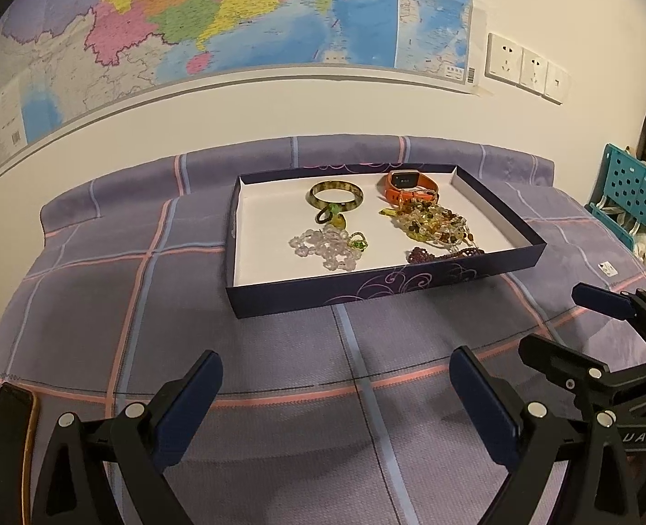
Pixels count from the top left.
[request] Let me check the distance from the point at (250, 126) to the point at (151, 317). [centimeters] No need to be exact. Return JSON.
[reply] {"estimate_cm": 30}
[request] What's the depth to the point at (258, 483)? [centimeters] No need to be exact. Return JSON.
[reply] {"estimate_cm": 11}
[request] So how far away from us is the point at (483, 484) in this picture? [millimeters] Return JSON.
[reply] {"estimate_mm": 101}
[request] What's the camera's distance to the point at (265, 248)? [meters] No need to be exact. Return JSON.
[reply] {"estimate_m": 0.26}
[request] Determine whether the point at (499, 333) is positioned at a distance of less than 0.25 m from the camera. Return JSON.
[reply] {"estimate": true}
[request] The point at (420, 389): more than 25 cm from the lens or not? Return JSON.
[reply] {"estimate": false}
